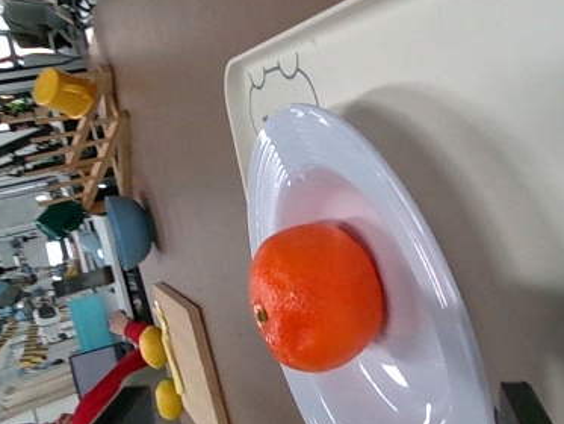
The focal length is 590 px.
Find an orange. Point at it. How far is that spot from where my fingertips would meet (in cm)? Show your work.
Where the fingertips would meet: pixel (327, 391), depth ≈ 16.4 cm
Orange: pixel (313, 280), depth ≈ 28.0 cm
Ahead = object depth - fingertip depth = 28.0 - 16.4 = 11.6 cm
Right of the fingertips ≈ -1.4 cm
Down from the fingertips ≈ -1.1 cm
Straight-line distance = √(ahead² + right² + down²) = √(11.6² + (-1.4)² + (-1.1)²) = 11.7 cm
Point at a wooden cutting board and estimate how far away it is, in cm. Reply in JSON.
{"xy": [203, 402], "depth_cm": 86.5}
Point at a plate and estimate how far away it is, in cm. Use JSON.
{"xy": [398, 418], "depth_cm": 32.4}
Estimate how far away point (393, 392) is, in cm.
32.6
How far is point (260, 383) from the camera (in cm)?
59.8
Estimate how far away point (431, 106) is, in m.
0.235
